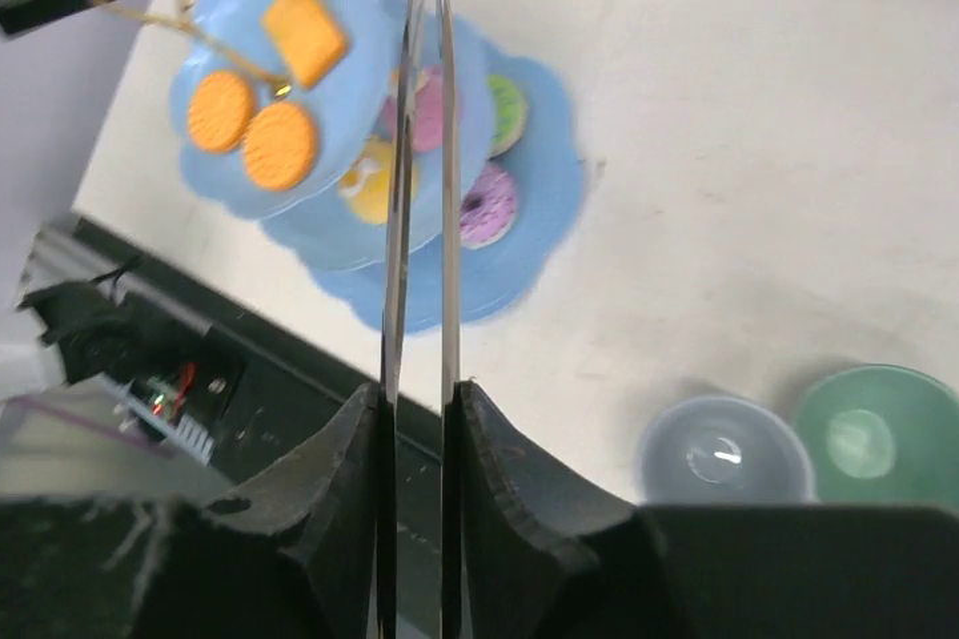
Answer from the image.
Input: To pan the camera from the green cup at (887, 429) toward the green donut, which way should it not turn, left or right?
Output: Right
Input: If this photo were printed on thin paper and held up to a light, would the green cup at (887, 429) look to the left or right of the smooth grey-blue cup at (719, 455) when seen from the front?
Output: Right
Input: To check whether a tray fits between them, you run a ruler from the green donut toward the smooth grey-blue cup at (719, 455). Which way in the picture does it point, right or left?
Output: Right
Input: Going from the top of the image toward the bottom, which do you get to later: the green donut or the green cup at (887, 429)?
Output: The green cup
